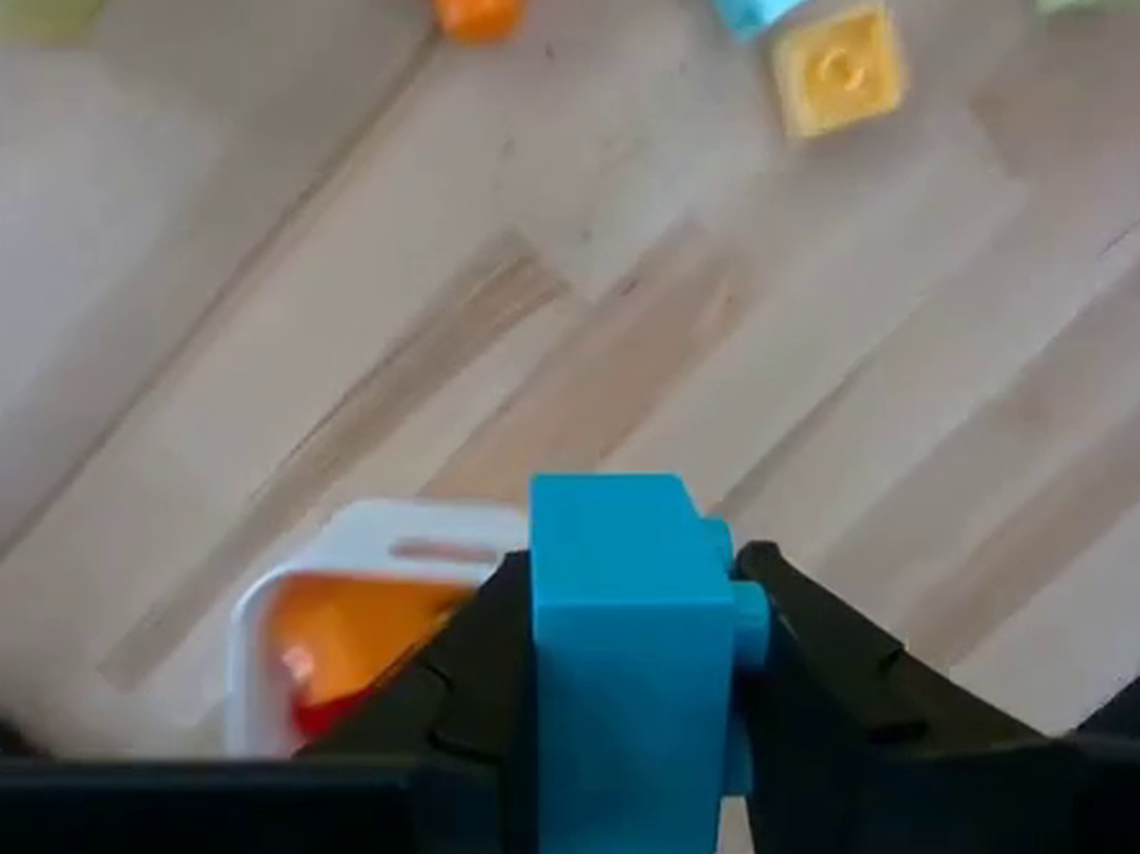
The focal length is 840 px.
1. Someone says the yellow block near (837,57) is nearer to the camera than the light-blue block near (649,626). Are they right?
no
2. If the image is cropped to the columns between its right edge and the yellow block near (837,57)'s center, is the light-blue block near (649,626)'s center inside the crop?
no
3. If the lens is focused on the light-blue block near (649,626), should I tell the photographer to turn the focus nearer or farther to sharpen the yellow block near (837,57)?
farther
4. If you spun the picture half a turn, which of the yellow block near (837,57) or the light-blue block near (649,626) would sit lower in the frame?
the yellow block
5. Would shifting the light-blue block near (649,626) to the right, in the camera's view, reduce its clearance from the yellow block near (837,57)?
yes
